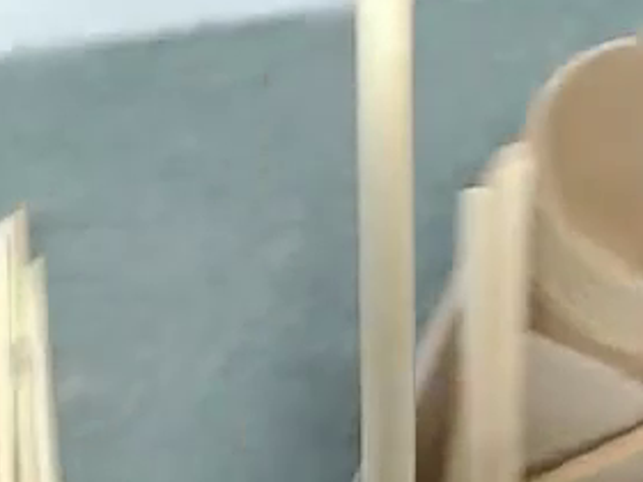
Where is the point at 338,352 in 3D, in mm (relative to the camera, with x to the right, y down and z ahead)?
(6, 43, 398)

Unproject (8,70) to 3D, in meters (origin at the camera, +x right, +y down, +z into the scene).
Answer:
(-0.129, -0.070, 0.463)

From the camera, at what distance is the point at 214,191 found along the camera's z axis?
43.6cm

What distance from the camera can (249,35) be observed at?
49.0cm

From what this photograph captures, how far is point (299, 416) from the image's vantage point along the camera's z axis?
1.248 feet

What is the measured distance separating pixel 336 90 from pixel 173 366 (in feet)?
0.509

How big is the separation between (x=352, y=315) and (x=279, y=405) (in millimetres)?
49

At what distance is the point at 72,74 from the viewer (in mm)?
464

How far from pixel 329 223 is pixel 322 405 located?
0.083m

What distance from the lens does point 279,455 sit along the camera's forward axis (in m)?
0.371

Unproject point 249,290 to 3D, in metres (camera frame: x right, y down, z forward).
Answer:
(-0.028, 0.019, 0.410)

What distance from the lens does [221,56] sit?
0.481 meters

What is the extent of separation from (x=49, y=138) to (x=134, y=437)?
13.8 cm

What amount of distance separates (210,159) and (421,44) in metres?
0.121

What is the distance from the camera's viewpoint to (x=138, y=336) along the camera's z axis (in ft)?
1.293

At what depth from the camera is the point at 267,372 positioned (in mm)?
390

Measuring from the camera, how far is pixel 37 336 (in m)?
0.390
